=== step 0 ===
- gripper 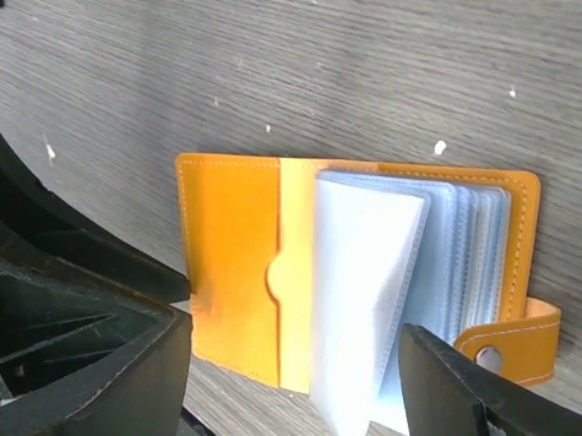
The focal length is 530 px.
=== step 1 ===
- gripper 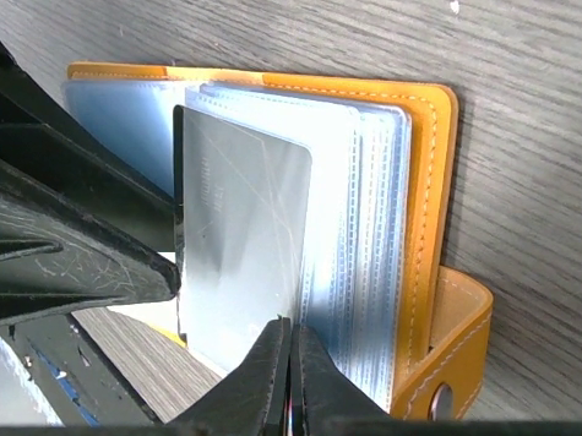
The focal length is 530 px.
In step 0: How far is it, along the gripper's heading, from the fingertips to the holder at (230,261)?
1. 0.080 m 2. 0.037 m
1.
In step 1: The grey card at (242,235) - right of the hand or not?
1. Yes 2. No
2.
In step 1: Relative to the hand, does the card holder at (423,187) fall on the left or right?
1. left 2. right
2.
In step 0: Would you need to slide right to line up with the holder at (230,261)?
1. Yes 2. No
2.
